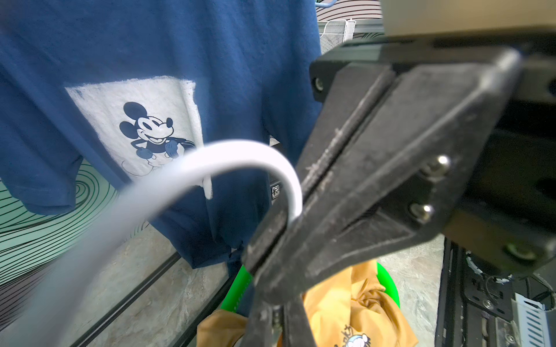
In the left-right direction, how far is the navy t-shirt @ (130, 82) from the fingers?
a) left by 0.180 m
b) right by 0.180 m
a) left by 0.180 m
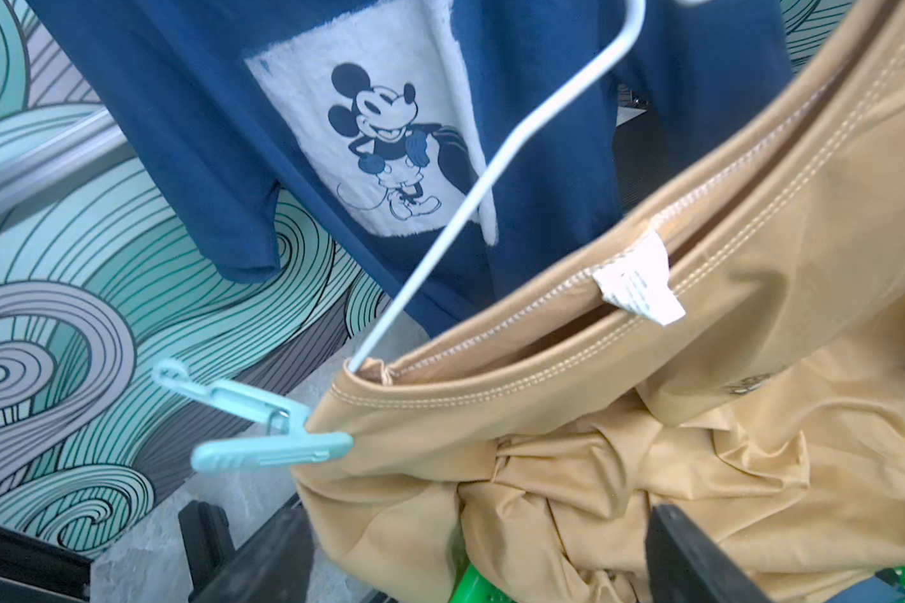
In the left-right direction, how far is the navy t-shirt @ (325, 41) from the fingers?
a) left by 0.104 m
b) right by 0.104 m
a) left by 0.104 m
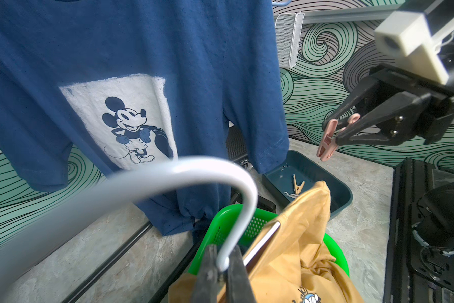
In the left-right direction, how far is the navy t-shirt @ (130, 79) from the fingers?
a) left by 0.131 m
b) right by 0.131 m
a) left by 0.131 m
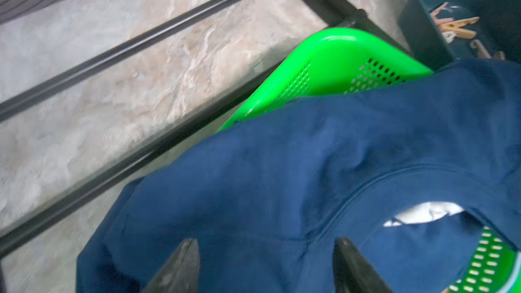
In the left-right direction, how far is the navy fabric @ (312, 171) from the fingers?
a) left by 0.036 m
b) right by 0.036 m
b) right by 0.036 m
